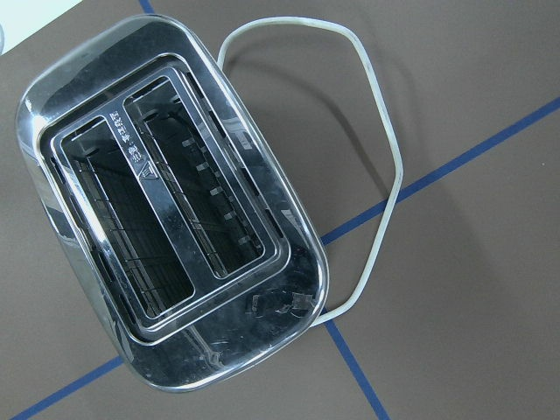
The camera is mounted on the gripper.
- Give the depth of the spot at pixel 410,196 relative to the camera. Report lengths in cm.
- Around 42.9 cm
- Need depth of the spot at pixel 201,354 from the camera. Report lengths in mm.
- Around 260 mm
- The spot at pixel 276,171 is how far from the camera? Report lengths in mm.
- Around 266 mm
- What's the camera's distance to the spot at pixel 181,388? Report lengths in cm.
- Around 26.3 cm
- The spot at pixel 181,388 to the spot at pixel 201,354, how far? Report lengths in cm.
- Around 2.7 cm
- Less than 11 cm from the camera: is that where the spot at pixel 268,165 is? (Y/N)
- N
